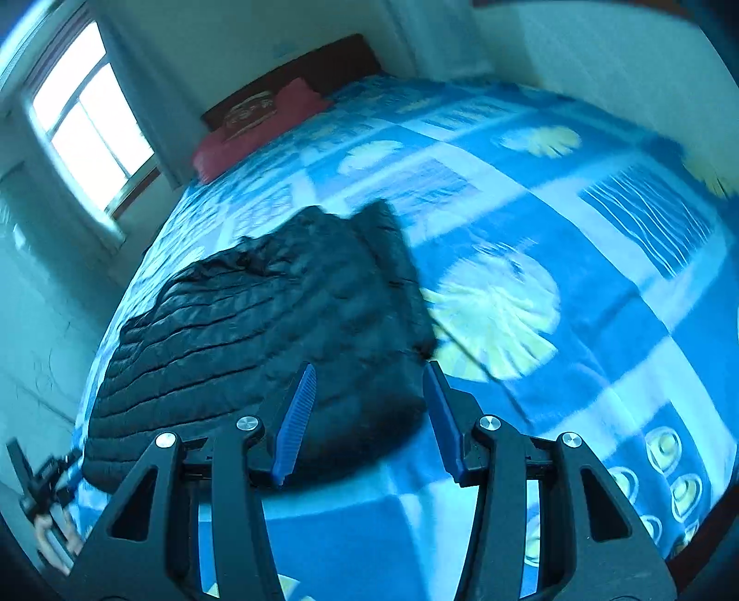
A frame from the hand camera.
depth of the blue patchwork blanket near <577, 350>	16.2 centimeters
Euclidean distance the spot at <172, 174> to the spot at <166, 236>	93.3 centimeters
